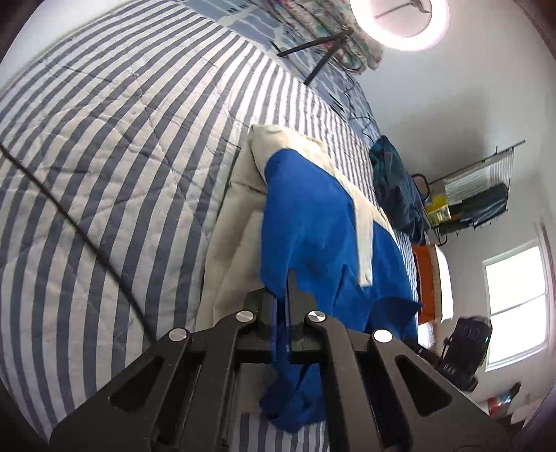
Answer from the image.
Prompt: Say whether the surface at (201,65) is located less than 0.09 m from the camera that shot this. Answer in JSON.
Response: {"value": false}

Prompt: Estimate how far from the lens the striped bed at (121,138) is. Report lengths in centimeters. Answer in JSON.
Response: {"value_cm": 13.8}

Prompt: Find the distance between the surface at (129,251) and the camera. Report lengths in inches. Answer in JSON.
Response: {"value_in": 5.0}

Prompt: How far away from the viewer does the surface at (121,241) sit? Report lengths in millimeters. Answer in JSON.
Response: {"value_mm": 125}

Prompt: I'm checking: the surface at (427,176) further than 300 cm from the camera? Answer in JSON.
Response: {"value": false}

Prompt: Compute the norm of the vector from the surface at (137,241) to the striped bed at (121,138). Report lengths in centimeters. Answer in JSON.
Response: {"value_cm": 9.0}

